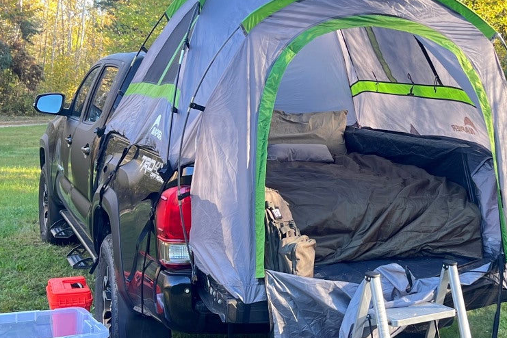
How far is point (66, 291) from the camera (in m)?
3.842
